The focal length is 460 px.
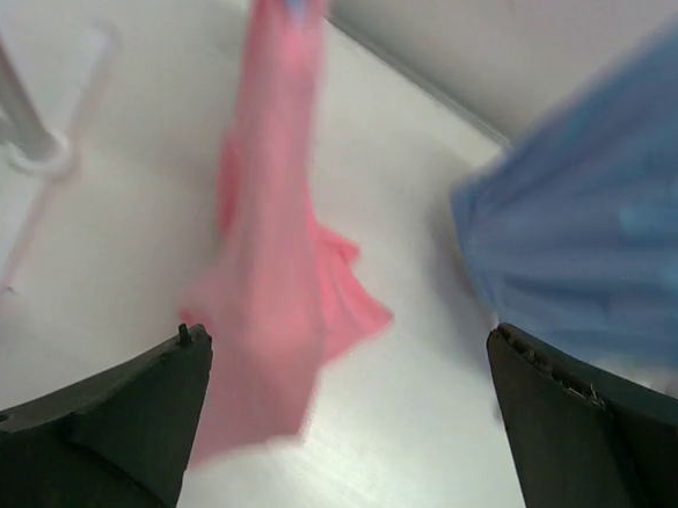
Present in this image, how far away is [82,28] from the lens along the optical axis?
545 millimetres

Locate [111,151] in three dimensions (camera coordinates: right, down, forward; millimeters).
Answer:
(-248, -111, 502)

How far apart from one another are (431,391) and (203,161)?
14.37 inches

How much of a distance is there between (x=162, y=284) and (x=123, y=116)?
0.203 metres

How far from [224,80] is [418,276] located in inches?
13.40

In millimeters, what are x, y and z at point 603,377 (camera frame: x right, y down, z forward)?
(57, 26, 95)

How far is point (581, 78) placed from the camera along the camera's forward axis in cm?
58.1

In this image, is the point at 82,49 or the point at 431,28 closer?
the point at 82,49

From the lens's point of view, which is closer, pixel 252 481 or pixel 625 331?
pixel 625 331

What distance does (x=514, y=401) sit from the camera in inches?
4.85

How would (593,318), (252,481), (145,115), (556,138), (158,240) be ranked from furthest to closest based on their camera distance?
(145,115), (158,240), (252,481), (556,138), (593,318)

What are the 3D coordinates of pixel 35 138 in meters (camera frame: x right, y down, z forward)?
(-0.280, -0.106, 0.426)

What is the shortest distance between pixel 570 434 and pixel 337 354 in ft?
1.325

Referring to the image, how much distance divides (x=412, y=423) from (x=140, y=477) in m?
0.423

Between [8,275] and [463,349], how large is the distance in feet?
1.544

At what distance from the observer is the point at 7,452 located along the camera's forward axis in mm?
62

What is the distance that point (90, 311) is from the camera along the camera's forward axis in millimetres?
442

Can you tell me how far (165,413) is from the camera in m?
0.111

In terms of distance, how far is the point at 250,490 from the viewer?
42.2cm

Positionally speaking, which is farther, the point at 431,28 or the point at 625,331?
the point at 431,28

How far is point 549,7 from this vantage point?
539 mm

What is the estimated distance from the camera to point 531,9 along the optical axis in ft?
1.808

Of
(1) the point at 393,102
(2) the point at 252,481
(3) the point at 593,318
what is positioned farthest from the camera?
(1) the point at 393,102
